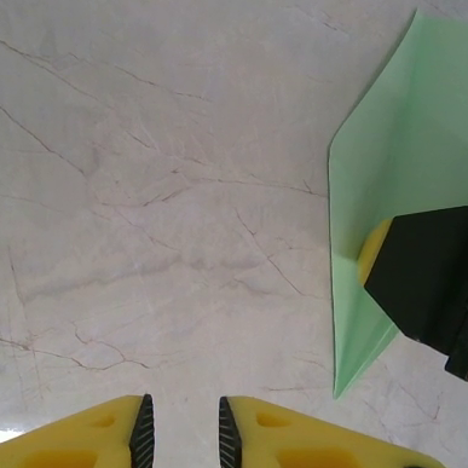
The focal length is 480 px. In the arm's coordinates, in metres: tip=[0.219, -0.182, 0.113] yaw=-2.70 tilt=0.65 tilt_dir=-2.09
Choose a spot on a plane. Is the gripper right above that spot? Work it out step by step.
Plane: pixel (425, 143)
Going straight down, the gripper lands at: (43, 315)
Offset right in the picture ≈ 0.219 m
Offset up in the picture ≈ 0.072 m
Picture right, in the arm's axes = (cos(yaw), sin(yaw)) = (cos(-2.70), sin(-2.70)) = (-0.904, -0.427)
Picture up, in the arm's axes = (-sin(yaw), cos(yaw)) = (0.427, -0.904)
Move = offset right × picture right + offset up × picture up = 0.219 × (-0.904, -0.427) + 0.072 × (0.427, -0.904) = (-0.167, -0.159) m
Goal = tip + move = (0.219, -0.182) + (-0.167, -0.159) = (0.052, -0.341) m
Distance to move = √((-0.167)² + (-0.159)²) = 0.231 m
Lined up (within 0.02 m)? 0.231 ≥ 0.02, so no
